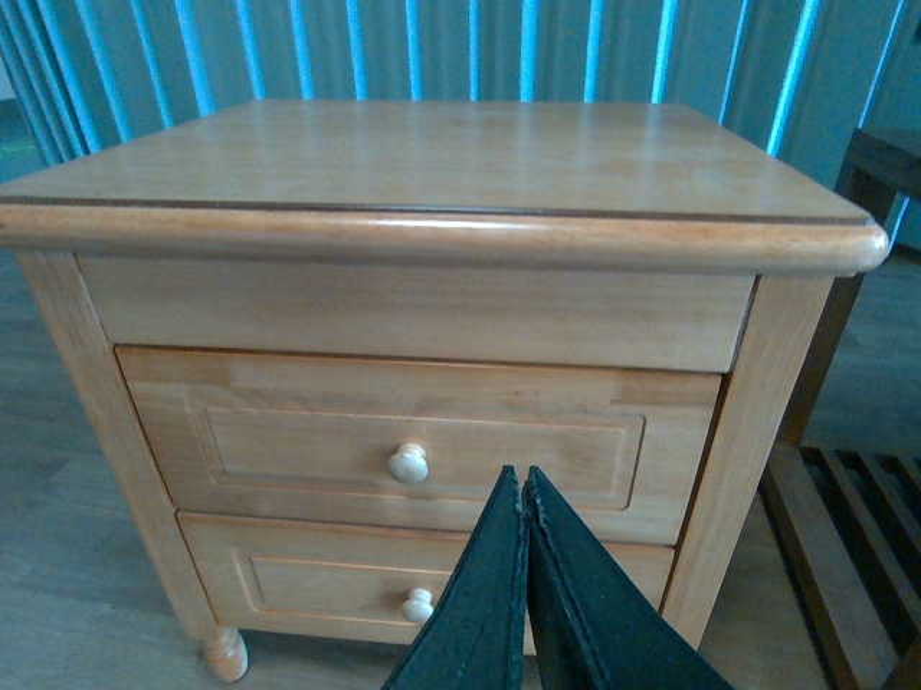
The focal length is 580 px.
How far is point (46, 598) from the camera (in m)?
0.66
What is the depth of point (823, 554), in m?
0.63
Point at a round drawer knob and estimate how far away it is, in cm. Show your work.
Pixel: (407, 463)
Edge pixels: (407, 443), (407, 485)
Size in the image = 485 − 443 = 42 px
Real size ≈ 2.6 cm
Distance = focal length × real size ÷ size in the image = 580 × 2.6 ÷ 42 = 35.9 cm
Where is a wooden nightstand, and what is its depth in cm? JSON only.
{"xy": [292, 295], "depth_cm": 31.2}
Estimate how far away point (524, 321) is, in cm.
30.8
